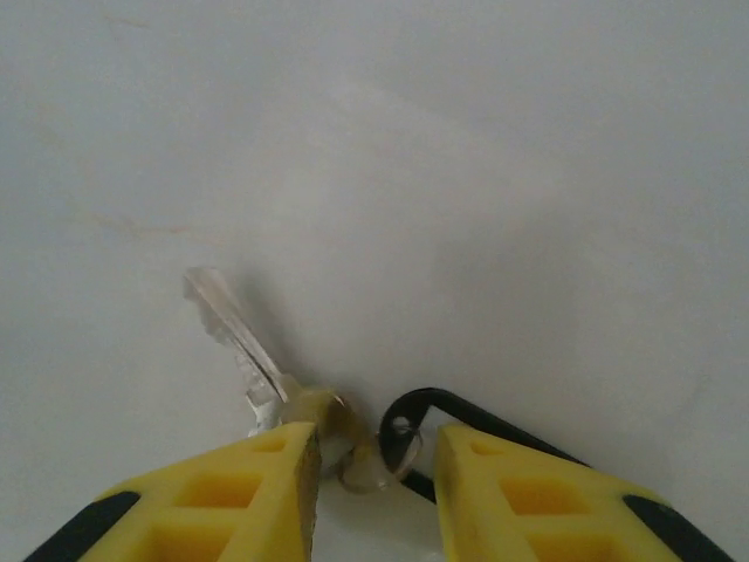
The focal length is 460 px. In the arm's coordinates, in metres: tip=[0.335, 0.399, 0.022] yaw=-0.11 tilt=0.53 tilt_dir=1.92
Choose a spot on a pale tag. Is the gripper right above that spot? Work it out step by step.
Pale tag: at (345, 439)
Going straight down, the gripper lands at: (381, 441)
Error right in the image ≈ -0.008 m
Error up in the image ≈ 0.000 m
Image right, in the arm's axes = (cos(yaw), sin(yaw)) = (cos(-0.11), sin(-0.11)) = (0.994, -0.110)
Image up, in the arm's axes = (-sin(yaw), cos(yaw)) = (0.110, 0.994)
Move = error right · image right + error up · image up = -0.008 · (0.994, -0.110) + 0.000 · (0.110, 0.994) = (-0.008, 0.001) m
Goal = tip + move = (0.335, 0.399) + (-0.008, 0.001) = (0.327, 0.400) m
Distance to move = √((-0.008)² + 0.001²) = 0.008 m
Lined up (within 0.02 m)? 0.008 < 0.02, so yes
